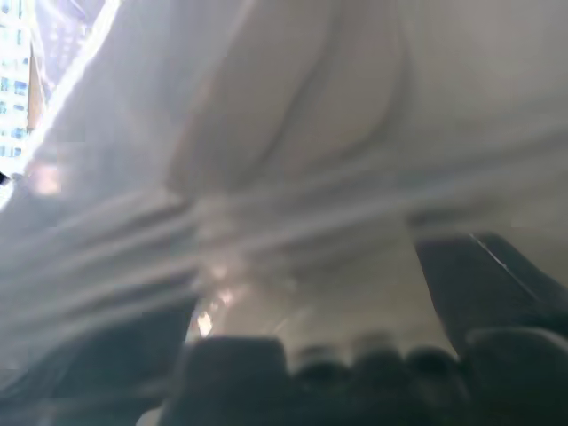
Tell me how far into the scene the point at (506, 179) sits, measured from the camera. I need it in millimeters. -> The point at (506, 179) sits about 138 millimeters away.
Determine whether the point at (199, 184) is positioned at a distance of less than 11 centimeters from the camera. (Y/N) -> N
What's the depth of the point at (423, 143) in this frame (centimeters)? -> Approximately 14.1 centimeters.
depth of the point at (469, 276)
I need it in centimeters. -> That's 8.2 centimeters.
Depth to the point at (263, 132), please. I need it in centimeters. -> The depth is 14.7 centimeters.
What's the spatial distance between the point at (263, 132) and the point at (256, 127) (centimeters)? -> Straight line: 0.3 centimeters.
